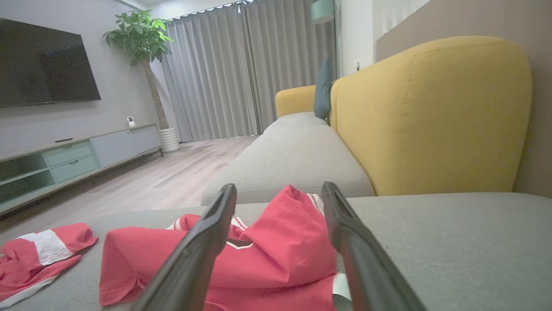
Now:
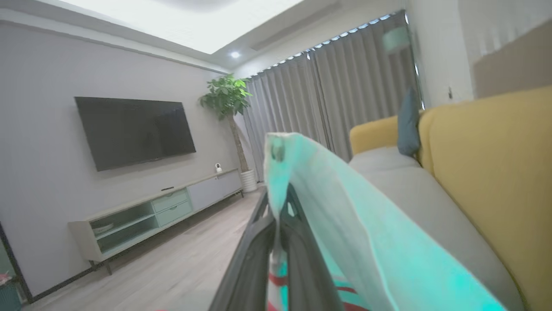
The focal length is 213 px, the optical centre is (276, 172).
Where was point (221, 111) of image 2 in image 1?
[134, 54]
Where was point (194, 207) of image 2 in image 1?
[101, 163]
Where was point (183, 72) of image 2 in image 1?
out of view
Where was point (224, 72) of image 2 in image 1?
[139, 8]
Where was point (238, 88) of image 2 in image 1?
[156, 29]
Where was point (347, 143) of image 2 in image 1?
[273, 108]
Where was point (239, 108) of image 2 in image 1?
[157, 53]
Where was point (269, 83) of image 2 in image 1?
[194, 31]
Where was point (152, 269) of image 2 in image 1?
[52, 227]
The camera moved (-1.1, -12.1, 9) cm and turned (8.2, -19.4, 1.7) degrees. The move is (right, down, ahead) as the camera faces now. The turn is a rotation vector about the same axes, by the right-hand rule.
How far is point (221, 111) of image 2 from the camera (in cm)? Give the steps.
In image 1: (134, 54)
Lens distortion: small
Without the rotation = (134, 54) rotated by (-8.2, 19.4, -1.7) degrees = (224, 107)
Parallax in y = 107 - 111 = -4 px, too small to triangulate
Depth ≈ 350.9 cm
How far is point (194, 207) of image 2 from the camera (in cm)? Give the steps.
In image 1: (101, 163)
Lens distortion: small
Without the rotation = (101, 163) rotated by (-8.2, 19.4, -1.7) degrees = (198, 196)
Parallax in y = 196 - 207 = -11 px
Pixels from centre = 196 - 172 = 24 px
Depth = (focal length · move down - pixels from centre · move ahead) / parallax = (213 · (-12.1) - 24 · 9) / (-11) = (-2577.3 - 216) / (-11) = -2793.3 / (-11) = 253.9 cm
